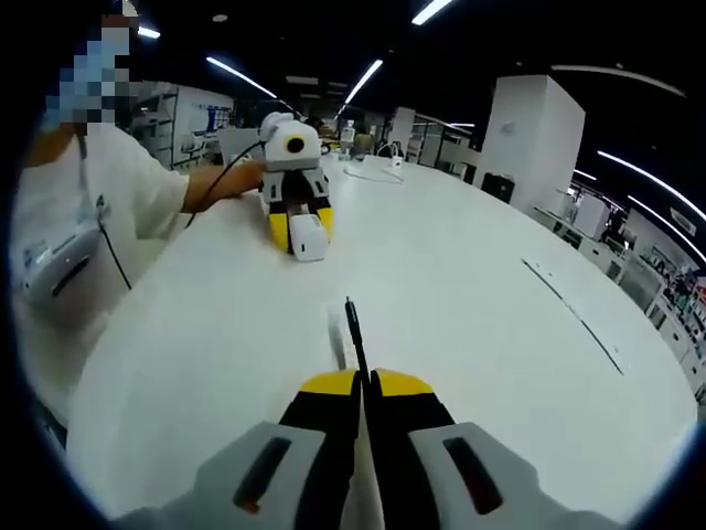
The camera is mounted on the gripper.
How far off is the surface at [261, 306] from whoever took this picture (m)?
Approx. 0.17 meters
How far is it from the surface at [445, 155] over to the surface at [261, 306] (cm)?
Approx. 641 centimeters
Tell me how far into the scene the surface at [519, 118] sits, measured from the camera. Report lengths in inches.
Approx. 82 inches
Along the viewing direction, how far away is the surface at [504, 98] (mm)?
Approx. 2235 millimeters
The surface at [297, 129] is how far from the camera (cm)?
Approx. 25 centimeters
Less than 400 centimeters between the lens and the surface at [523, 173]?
Yes
